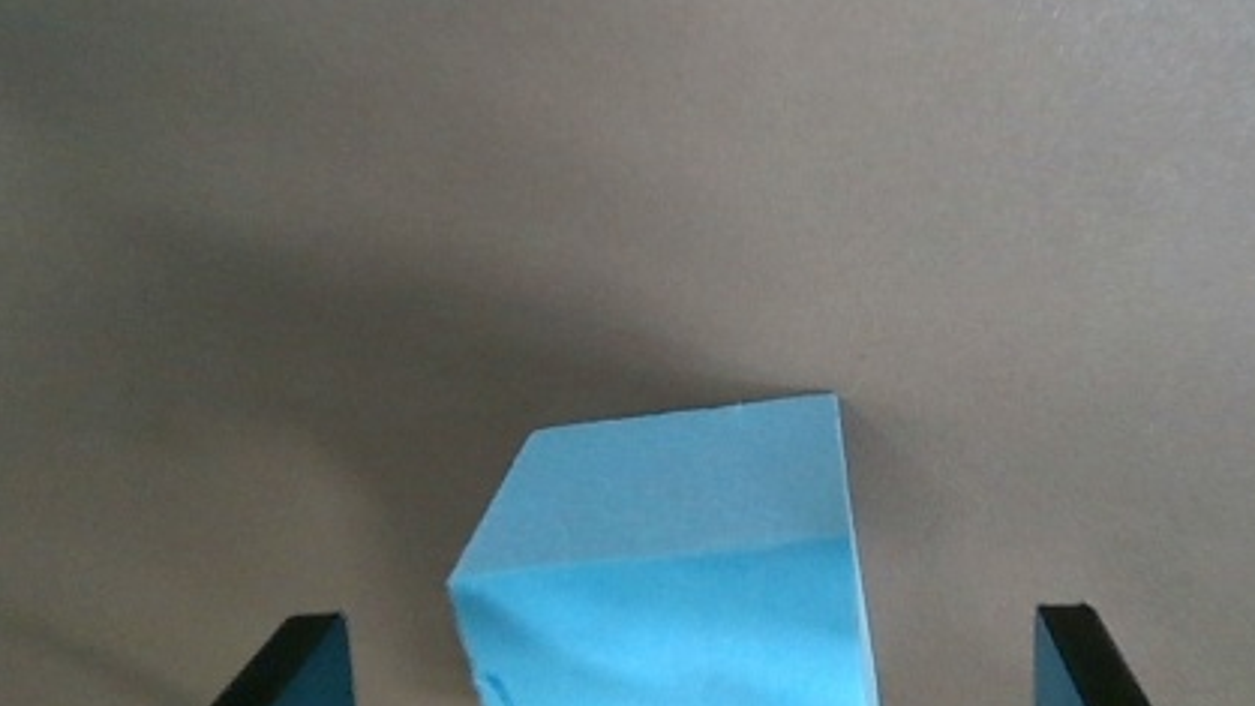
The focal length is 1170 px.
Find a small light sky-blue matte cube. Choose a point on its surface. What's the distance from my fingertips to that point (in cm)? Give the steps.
Where the fingertips would meet: pixel (696, 641), depth: about 16.4 cm
Small light sky-blue matte cube: pixel (656, 581), depth: about 15.3 cm
Ahead = object depth - fingertip depth = 15.3 - 16.4 = -1.1 cm
Right of the fingertips: about -0.5 cm
Down from the fingertips: about -1.2 cm
Straight-line distance = sqrt(ahead^2 + right^2 + down^2) = sqrt((-1.1)^2 + (-0.5)^2 + (-1.2)^2) = 1.7 cm
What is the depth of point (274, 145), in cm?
20.9
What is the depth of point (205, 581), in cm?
22.4
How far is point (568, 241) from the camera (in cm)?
21.1
